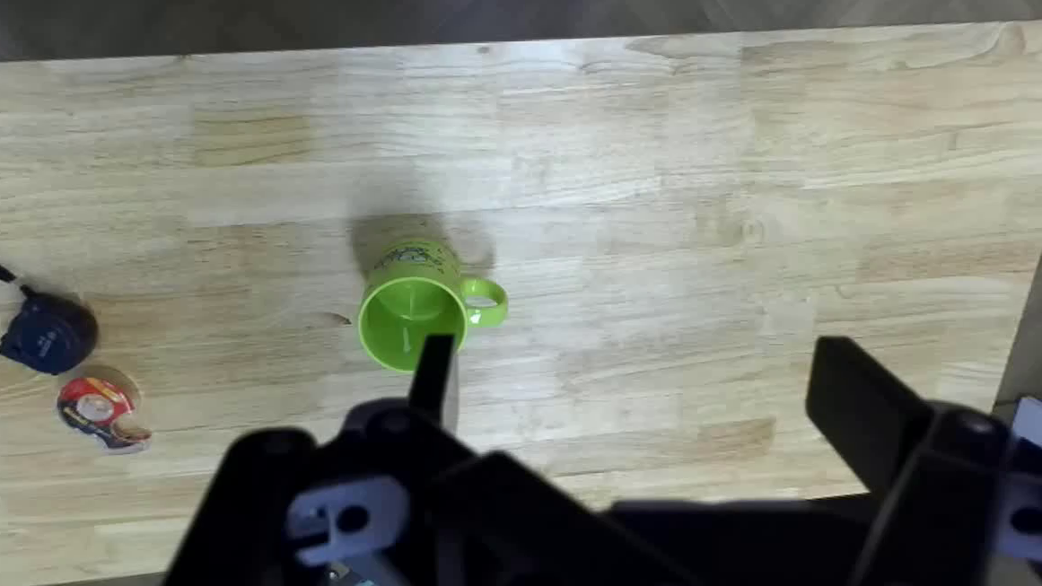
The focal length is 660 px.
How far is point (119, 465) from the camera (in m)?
0.64
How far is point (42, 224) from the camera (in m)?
0.54
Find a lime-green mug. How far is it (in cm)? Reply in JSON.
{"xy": [408, 314], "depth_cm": 60.2}
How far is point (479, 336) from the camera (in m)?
0.63
